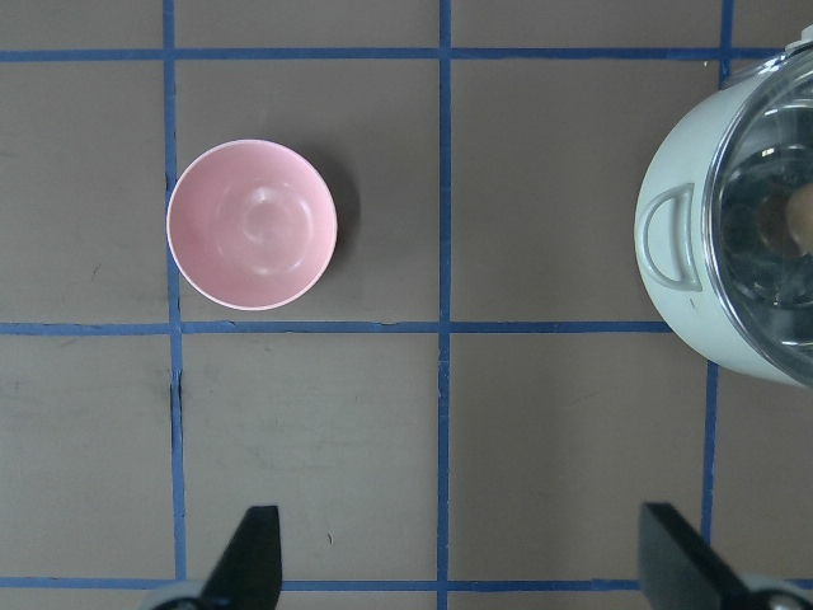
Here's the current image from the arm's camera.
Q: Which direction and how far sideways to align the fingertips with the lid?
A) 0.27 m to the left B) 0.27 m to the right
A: B
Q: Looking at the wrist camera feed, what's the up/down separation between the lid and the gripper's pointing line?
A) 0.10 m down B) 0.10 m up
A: B
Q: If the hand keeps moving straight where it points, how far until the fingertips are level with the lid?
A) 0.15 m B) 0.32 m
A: B
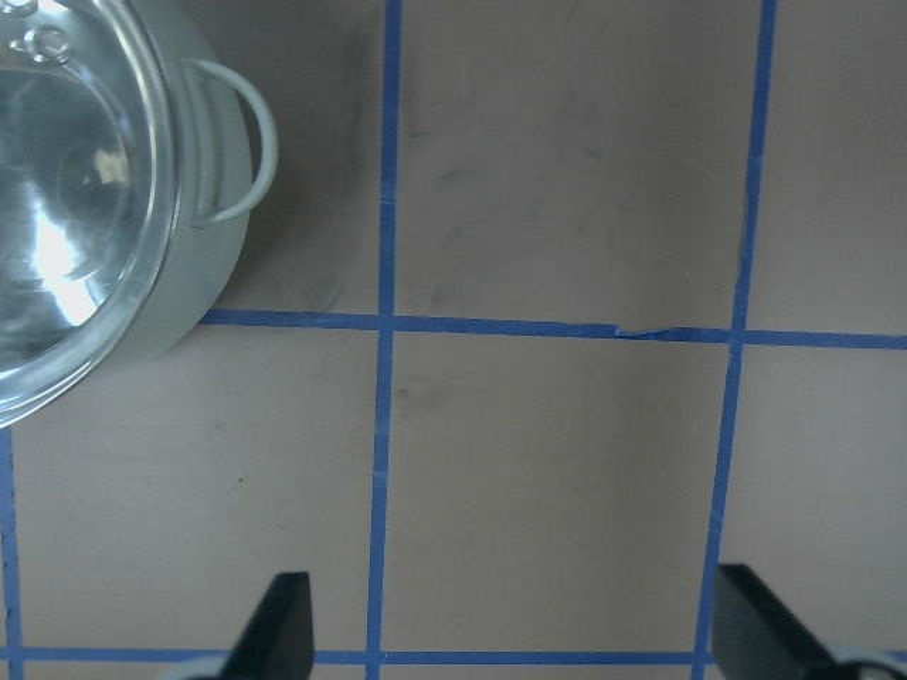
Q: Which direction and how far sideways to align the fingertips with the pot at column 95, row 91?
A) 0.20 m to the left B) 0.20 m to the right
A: A
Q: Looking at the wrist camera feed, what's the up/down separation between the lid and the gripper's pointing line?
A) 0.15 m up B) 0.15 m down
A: A
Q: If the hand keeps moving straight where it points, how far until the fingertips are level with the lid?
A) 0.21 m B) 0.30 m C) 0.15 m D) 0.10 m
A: A
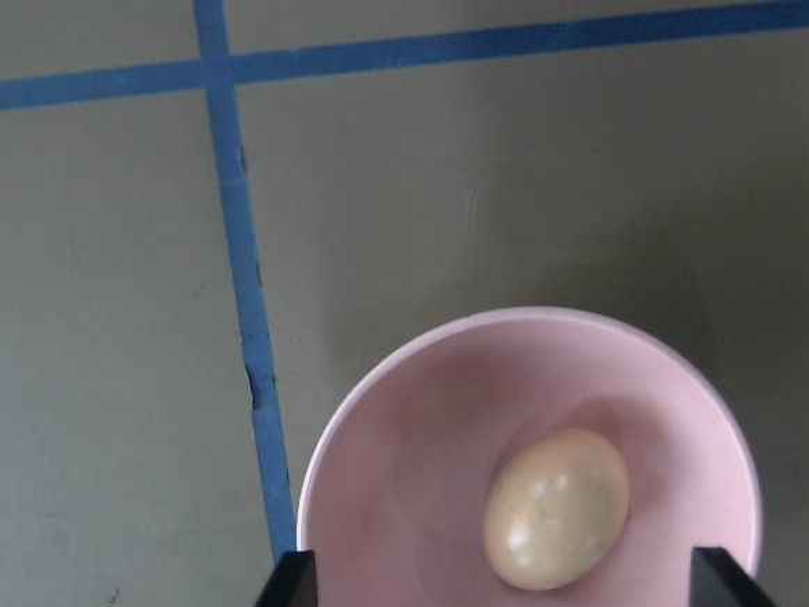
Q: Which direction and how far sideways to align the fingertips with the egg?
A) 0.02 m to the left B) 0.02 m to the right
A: B
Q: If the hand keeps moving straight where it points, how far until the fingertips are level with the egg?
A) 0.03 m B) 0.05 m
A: B
